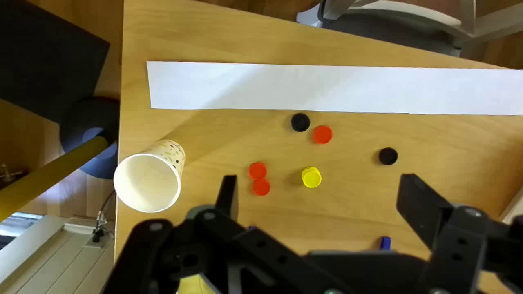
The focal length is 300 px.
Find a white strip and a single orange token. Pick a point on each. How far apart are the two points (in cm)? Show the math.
White strip: at (327, 87), depth ≈ 48.6 cm
Single orange token: at (322, 134), depth ≈ 50.6 cm
Difference in the image plane ≈ 7.5 cm
Depth difference = 50.6 − 48.6 = 2.0 cm
Straight-line distance = √(difference in the image plane² + depth difference²) = √(7.5² + 2.0²) = 7.8 cm
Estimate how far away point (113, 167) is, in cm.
130.0
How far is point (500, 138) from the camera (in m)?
0.526
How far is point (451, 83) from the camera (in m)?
0.490
